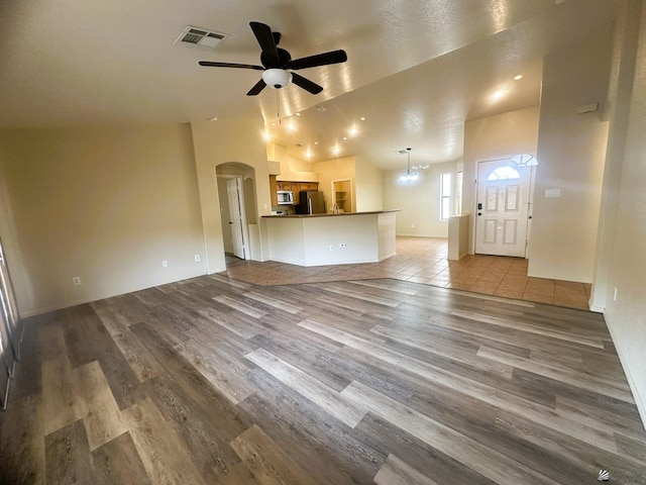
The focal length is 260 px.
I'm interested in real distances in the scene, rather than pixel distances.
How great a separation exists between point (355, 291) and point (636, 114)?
3.29m

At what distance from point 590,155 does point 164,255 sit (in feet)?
22.5

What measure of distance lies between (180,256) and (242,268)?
4.18ft

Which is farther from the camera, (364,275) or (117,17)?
(364,275)

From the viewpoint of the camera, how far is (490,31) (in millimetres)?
2729

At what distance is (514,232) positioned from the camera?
5.50 meters

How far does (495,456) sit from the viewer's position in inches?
53.7

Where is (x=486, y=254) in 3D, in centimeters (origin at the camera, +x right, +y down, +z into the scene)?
(369, 26, 591)

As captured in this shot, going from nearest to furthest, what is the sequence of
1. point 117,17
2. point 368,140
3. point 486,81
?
1. point 117,17
2. point 486,81
3. point 368,140

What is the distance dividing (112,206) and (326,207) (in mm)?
6703

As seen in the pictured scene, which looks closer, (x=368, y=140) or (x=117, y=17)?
(x=117, y=17)

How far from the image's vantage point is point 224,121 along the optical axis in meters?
5.38

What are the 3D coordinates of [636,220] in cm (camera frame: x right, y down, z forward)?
(239, -17, 199)

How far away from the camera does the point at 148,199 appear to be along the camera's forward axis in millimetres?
4656

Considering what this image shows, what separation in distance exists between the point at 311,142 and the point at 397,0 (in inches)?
237

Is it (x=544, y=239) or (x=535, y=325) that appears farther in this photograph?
(x=544, y=239)

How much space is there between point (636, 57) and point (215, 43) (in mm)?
3905

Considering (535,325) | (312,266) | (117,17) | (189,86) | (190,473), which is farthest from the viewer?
(312,266)

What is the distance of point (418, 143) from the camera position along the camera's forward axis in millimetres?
7375

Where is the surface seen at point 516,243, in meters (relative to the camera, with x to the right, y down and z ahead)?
(4.07, 0.01, 5.50)

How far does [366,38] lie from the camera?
2709 millimetres

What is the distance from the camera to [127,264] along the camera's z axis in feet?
14.8

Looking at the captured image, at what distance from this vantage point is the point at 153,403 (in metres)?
1.87
